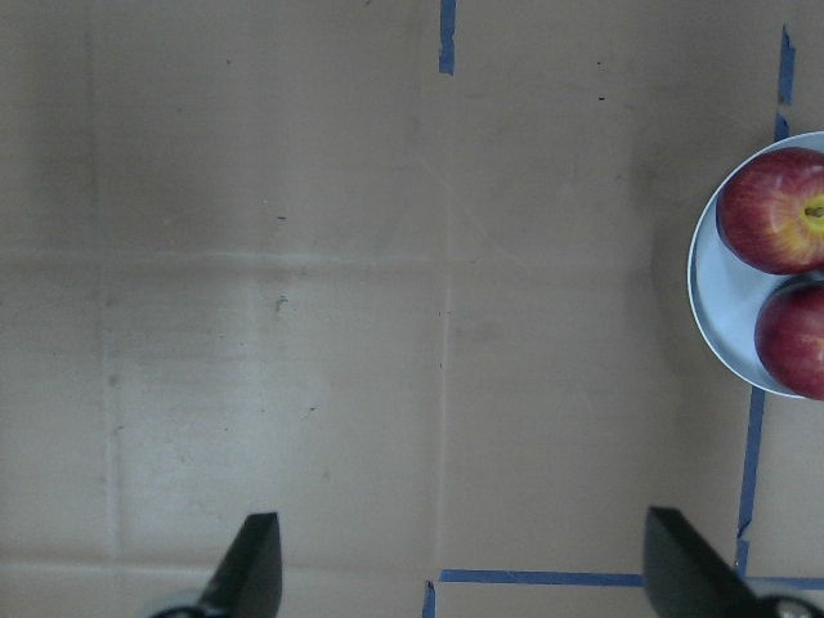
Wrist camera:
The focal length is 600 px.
**Which direction and how far sideways to align the fingertips with the plate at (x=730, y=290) (centimeters)? A rough figure will do.**
Laterally, the plate lies away from the gripper tips by 21 centimetres right.

**Give the up/down error between the gripper's forward axis and the plate, measured in the wrist camera view. (in centimeters) A rough figure will do.**
Seen from the wrist camera, the plate sits off the gripper axis vertically, at 5 centimetres up.

**How far forward until the jaws are level with the plate (centimeters)? A rough figure will do.**
The approach depth from the fingertips to the plate is about 27 centimetres.

